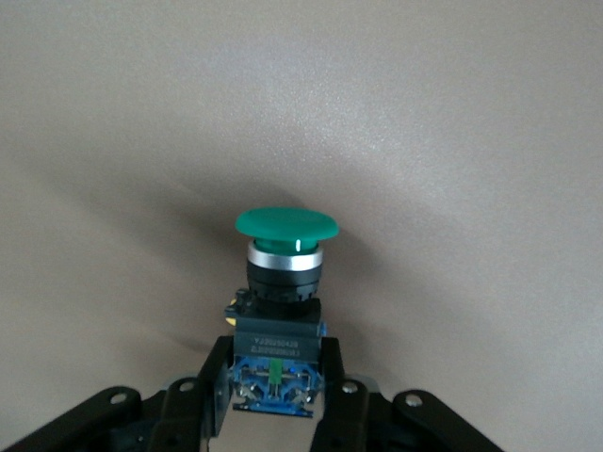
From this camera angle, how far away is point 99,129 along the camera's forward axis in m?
0.15

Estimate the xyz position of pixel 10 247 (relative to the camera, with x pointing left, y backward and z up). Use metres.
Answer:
(0.131, -0.161, -0.009)

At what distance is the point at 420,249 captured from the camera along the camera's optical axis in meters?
0.16

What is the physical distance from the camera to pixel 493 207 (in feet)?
0.50

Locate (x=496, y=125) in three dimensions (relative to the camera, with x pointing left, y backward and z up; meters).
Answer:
(-0.079, -0.149, 0.042)

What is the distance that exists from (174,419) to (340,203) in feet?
0.32

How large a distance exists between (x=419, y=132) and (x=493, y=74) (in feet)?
0.12

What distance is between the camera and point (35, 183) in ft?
0.51

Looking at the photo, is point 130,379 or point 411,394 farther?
point 130,379

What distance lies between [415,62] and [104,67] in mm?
127

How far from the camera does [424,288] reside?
0.525 ft

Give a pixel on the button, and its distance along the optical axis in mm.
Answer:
[285,273], 131 mm

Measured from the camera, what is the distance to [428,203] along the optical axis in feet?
0.51

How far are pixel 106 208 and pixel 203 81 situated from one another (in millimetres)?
69

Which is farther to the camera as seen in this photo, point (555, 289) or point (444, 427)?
point (555, 289)

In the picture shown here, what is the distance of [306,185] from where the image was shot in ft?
0.51

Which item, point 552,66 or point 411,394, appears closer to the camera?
point 411,394

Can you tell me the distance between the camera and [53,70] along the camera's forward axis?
0.488 ft
